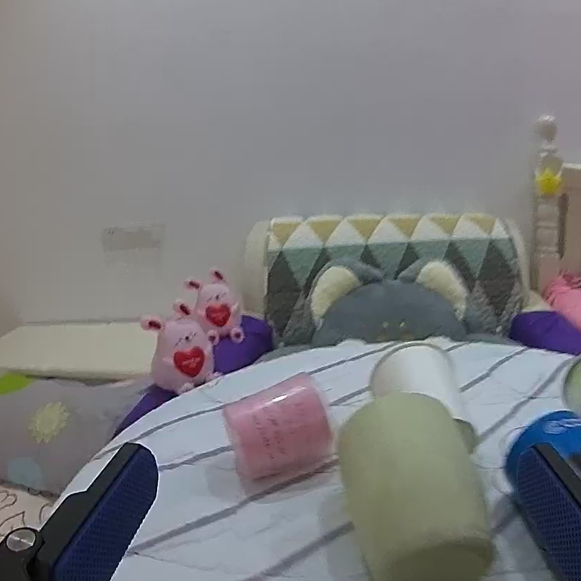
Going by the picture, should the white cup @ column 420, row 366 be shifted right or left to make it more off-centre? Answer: right
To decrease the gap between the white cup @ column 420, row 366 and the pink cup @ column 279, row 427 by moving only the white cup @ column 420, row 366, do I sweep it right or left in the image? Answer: left
